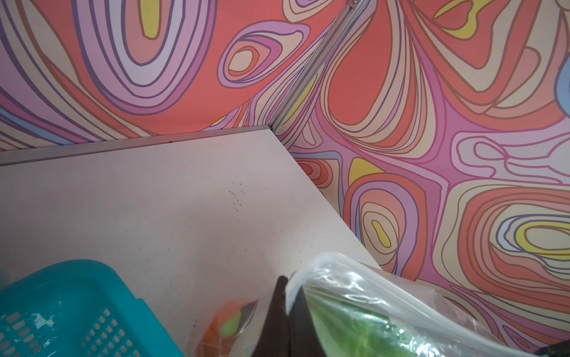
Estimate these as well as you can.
The photo places the spot at pixel <164, 164> at a depth of 391 millimeters.
Subtracting the depth of the spot at pixel <178, 242> from that of the spot at pixel <231, 242> gives 53 millimeters.
Between the spot at pixel <123, 213> and the spot at pixel <213, 20>, the object deeper in the scene is the spot at pixel <213, 20>.
From the camera's viewpoint, the farther of the spot at pixel <382, 26> and the spot at pixel <253, 299> is the spot at pixel <382, 26>.
